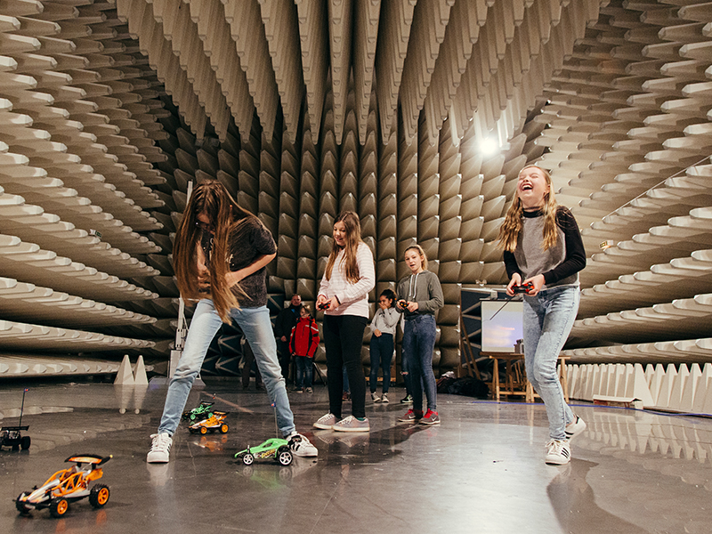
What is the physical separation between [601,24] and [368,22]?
3.22 m

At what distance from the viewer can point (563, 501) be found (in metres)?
1.80

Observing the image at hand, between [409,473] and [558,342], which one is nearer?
[409,473]

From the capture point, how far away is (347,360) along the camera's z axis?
330 cm

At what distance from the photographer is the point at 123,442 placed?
269 centimetres

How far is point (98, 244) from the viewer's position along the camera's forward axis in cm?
652

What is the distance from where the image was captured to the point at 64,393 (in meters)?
5.46

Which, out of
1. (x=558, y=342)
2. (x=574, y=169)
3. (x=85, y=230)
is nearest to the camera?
(x=558, y=342)

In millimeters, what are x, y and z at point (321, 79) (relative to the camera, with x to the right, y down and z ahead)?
(-579, -3161, 9085)

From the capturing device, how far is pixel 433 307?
3946 mm

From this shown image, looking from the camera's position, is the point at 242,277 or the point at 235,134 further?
the point at 235,134

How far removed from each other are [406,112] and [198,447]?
770 cm

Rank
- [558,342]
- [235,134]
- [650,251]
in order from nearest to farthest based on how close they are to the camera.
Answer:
[558,342] < [650,251] < [235,134]

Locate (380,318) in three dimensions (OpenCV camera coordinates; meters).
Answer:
(0.30, 0.64, 6.71)

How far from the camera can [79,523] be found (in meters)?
1.44

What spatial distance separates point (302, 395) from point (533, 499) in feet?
15.9

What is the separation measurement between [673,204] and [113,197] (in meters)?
6.67

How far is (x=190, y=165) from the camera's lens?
31.5 feet

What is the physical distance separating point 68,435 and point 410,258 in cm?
258

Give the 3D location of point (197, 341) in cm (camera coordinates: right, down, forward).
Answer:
(-71, 33, 239)

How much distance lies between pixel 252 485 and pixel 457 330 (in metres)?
7.57

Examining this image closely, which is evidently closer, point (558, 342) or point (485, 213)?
point (558, 342)

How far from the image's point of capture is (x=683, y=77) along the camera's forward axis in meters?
5.13
